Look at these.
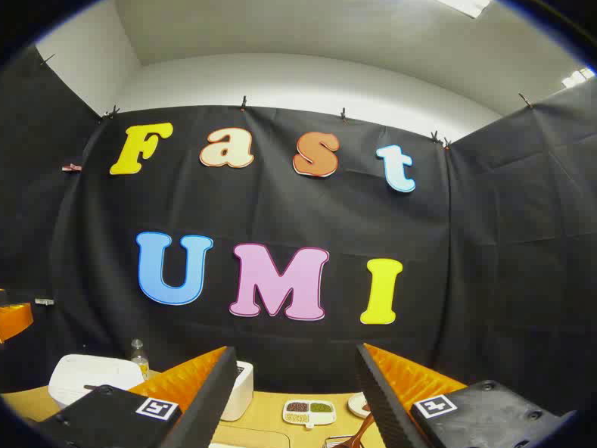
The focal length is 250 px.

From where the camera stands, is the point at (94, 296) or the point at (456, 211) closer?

The point at (94, 296) is the nearer one.

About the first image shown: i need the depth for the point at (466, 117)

Around 143.4 cm.

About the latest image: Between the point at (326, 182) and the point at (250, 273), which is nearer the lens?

The point at (250, 273) is nearer.

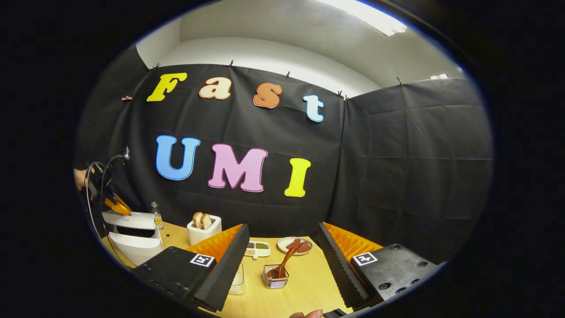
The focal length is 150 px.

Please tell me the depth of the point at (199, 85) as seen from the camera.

I'd estimate 75.0 cm.

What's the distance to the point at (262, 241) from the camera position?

I'd say 70.8 cm.

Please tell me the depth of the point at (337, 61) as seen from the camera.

About 144.5 cm.

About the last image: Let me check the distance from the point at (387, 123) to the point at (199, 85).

Just about 147.3 cm.

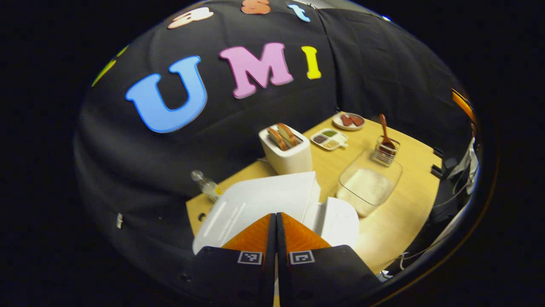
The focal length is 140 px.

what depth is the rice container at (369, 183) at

Somewhere near 36.7 cm.

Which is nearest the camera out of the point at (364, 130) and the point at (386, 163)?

That's the point at (386, 163).

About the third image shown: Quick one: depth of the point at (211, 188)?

About 40.7 cm from the camera.

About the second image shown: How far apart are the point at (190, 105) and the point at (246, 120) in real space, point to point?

Approximately 43.5 cm.

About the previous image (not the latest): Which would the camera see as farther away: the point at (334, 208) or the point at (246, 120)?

The point at (334, 208) is more distant.

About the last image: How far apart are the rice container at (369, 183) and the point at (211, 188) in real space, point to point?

Best guess: 52.9 cm.

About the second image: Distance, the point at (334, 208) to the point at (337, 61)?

The distance is about 217.2 cm.

